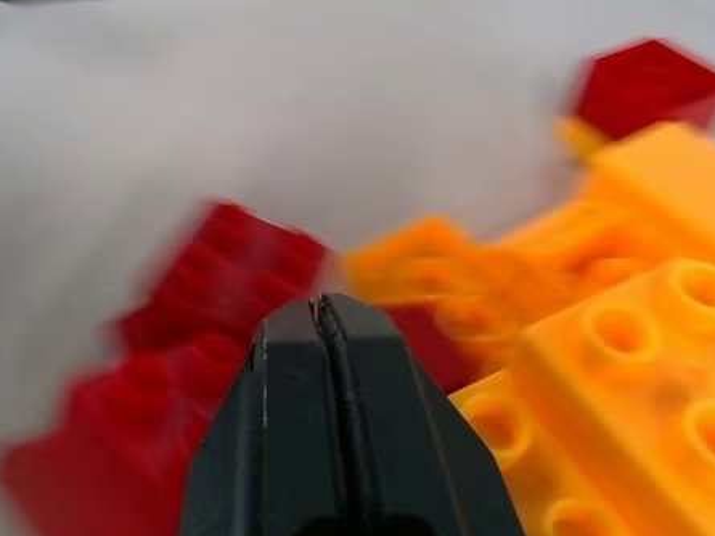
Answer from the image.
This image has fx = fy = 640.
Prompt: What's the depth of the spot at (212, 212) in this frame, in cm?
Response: From the lens, the spot at (212, 212) is about 14 centimetres away.

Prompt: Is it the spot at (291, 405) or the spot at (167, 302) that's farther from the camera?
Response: Seen from the camera, of the spot at (291, 405) and the spot at (167, 302) the further one is the spot at (167, 302).

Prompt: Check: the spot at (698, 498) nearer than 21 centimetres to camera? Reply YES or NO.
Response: YES

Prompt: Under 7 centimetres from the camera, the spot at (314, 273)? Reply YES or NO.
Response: NO

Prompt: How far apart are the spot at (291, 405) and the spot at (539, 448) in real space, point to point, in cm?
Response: Between the spot at (291, 405) and the spot at (539, 448), the distance is 5 centimetres.

